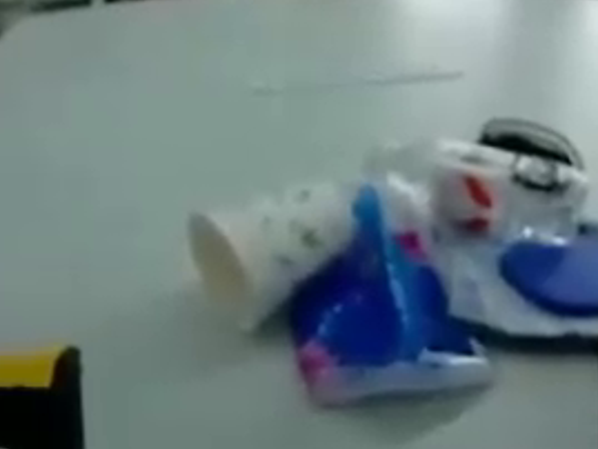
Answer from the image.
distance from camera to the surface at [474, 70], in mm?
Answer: 620
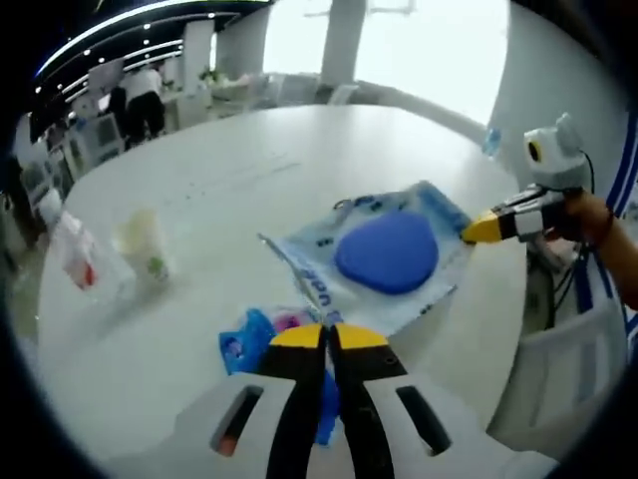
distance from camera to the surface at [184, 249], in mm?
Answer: 256
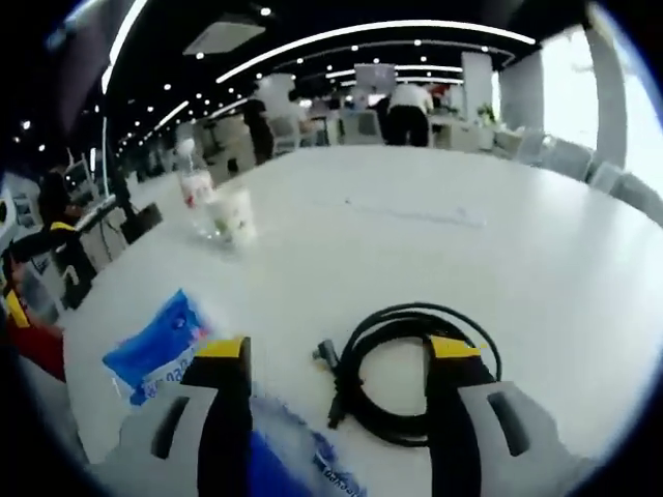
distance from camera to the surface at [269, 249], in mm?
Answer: 296
